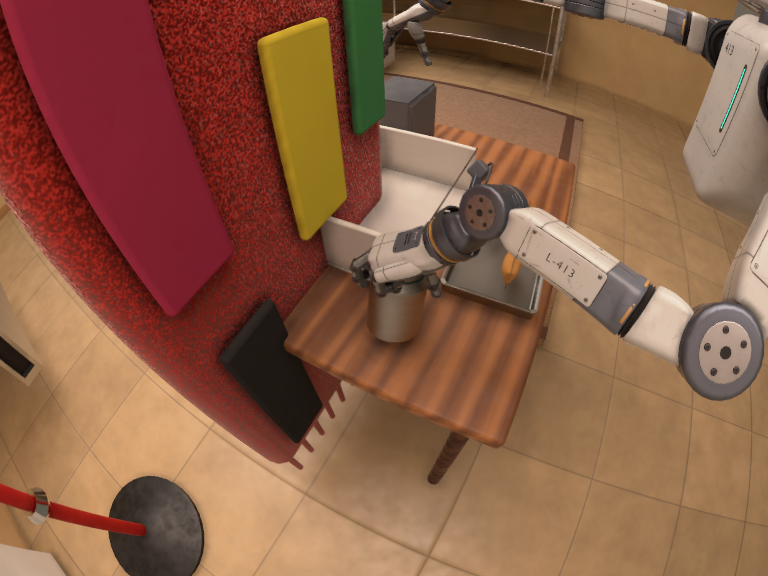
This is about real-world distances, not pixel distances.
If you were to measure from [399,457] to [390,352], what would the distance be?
0.721 meters

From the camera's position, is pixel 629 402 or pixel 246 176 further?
pixel 629 402

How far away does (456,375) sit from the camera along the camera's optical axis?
0.573 m

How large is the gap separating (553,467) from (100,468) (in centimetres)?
177.1

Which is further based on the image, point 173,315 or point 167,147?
point 173,315

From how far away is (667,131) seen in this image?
2.814 metres

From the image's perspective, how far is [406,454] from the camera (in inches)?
45.54

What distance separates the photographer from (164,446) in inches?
45.29

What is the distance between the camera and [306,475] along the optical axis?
1113 mm

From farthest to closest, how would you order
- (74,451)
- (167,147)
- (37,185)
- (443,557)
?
1. (74,451)
2. (443,557)
3. (167,147)
4. (37,185)

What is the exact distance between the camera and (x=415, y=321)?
0.574 metres

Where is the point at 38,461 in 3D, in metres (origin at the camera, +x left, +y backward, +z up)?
(1.616, -1.022, -0.812)

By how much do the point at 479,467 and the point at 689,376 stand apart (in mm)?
1054

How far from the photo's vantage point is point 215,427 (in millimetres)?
1213

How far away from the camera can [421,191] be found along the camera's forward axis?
85.9 centimetres

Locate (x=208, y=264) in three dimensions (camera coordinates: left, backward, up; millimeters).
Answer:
(205, -394, 27)

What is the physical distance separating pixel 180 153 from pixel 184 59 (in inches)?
3.89

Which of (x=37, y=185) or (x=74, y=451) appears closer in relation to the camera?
(x=37, y=185)

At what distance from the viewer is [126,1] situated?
0.569 ft

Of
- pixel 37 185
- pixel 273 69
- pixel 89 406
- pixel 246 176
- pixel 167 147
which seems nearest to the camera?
pixel 37 185

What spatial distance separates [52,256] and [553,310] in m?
1.653

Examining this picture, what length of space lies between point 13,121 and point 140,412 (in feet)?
4.778

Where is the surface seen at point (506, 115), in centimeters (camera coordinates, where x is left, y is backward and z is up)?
(-100.3, -265.3, 141.2)
